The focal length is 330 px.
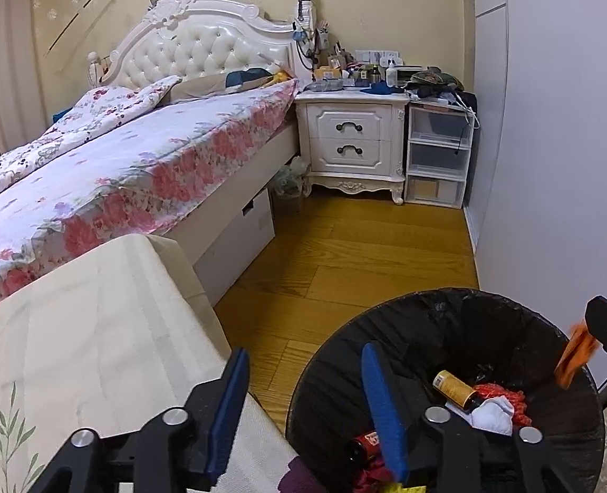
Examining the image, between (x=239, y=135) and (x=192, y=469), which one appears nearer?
(x=192, y=469)

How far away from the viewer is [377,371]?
0.097 meters

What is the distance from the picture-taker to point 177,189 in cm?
78.3

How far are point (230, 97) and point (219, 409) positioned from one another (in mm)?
1499

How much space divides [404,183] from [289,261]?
2.390 feet

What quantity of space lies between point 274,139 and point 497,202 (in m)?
0.915

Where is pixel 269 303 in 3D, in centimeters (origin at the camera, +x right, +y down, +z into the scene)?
(-11.9, 19.7, 110.8)

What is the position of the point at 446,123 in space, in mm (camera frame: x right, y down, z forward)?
(669, -596, 1350)

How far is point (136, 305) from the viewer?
0.224m

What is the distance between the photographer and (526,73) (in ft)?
2.053

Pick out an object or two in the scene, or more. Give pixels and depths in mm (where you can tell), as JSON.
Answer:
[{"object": "cream floral cloth", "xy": [53, 368], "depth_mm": 173}, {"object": "white wardrobe", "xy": [590, 130]}, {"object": "white nightstand", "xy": [350, 142], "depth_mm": 1498}, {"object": "small bottle", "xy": [456, 386], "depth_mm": 274}, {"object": "floral cover", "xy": [106, 167], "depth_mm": 674}]

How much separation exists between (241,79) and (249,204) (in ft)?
2.333

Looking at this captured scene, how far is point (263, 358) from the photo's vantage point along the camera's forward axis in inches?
36.26

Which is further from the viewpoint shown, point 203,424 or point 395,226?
point 395,226

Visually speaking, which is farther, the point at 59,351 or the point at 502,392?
the point at 502,392

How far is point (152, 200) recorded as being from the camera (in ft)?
2.308

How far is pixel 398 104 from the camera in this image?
1.330 metres

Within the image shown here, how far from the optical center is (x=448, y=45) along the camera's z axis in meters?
1.414
